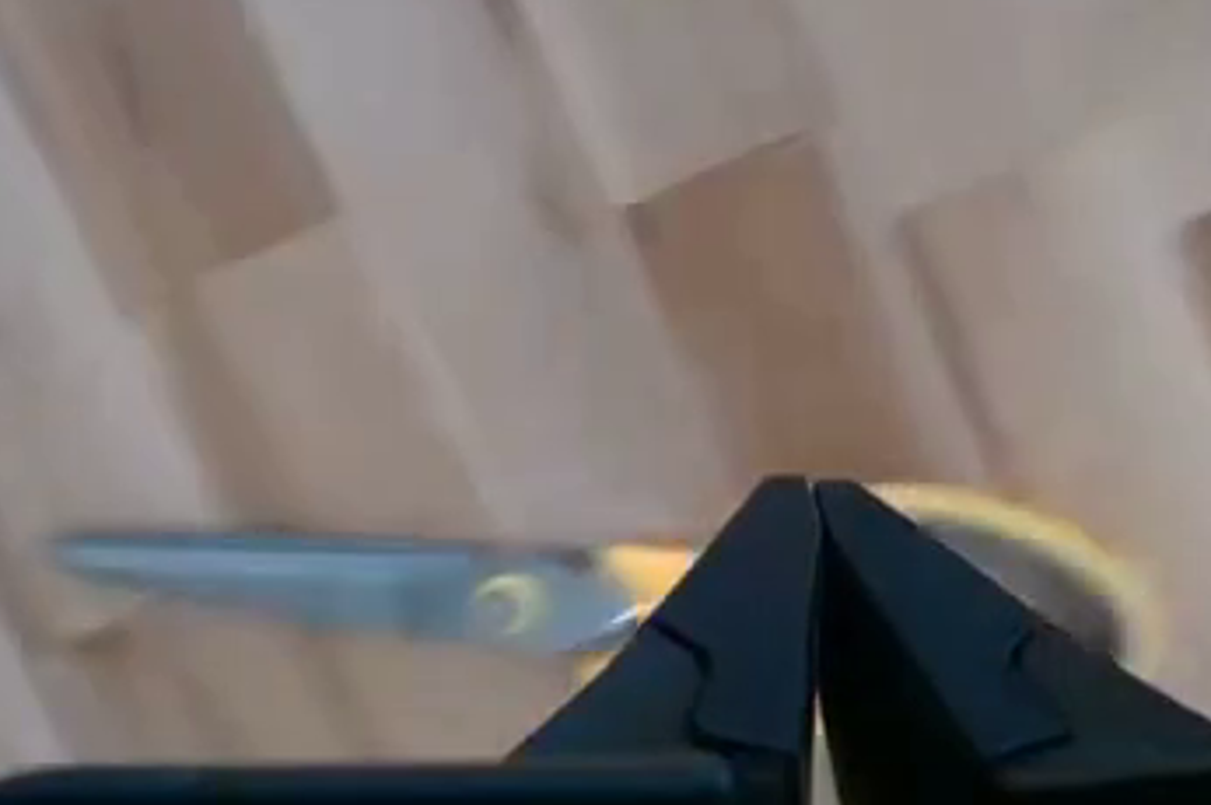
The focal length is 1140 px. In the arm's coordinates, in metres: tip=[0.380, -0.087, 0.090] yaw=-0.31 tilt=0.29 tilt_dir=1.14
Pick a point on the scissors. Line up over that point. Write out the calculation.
Scissors: pixel (379, 586)
Spot straight below the gripper: (757, 396)
Error right in the picture ≈ -0.067 m
Error up in the picture ≈ -0.033 m
Picture right, in the arm's axes = (cos(yaw), sin(yaw)) = (cos(-0.31), sin(-0.31)) = (0.952, -0.305)
Picture up, in the arm's axes = (-sin(yaw), cos(yaw)) = (0.305, 0.952)
Move = error right · picture right + error up · picture up = -0.067 · (0.952, -0.305) + (-0.033) · (0.305, 0.952) = (-0.074, -0.011) m
Goal = tip + move = (0.380, -0.087) + (-0.074, -0.011) = (0.306, -0.098) m
Length of the move = √((-0.074)² + (-0.011)²) = 0.075 m
Lined up before moving (within 0.02 m)? 0.075 ≥ 0.02, so no
